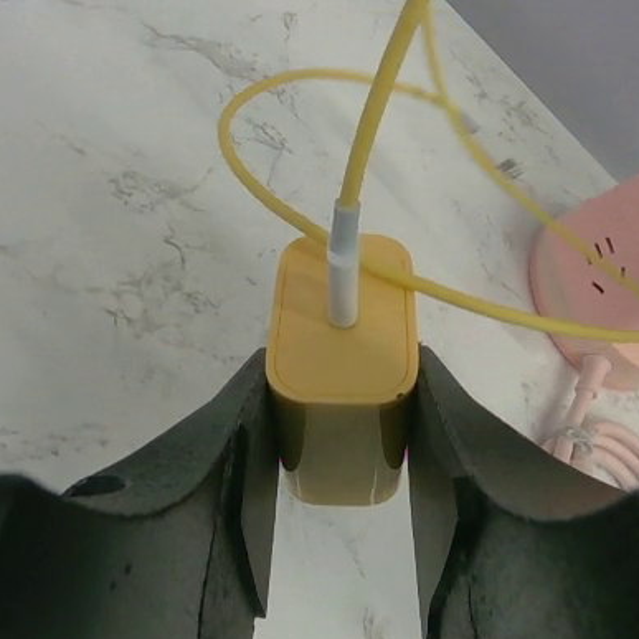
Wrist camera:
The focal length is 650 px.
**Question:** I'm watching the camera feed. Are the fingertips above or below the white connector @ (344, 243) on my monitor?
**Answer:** below

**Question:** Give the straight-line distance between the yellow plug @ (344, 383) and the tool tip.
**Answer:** about 1.3in

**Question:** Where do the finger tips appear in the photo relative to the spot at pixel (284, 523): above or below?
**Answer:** above

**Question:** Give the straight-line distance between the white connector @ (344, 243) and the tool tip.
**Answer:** about 1.8in

